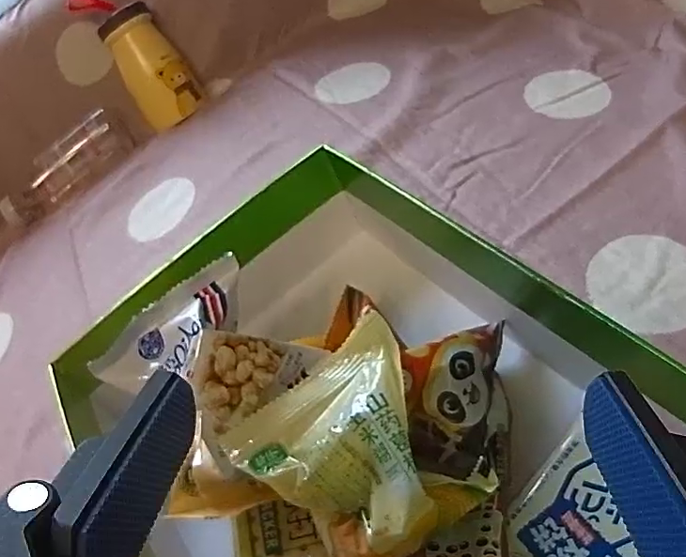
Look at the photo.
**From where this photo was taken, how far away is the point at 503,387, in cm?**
about 24.2 cm

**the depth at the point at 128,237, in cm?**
about 46.5 cm

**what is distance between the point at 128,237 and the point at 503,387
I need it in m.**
about 0.344 m

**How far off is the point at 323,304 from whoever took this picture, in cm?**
about 34.3 cm

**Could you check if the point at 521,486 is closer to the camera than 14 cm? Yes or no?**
no

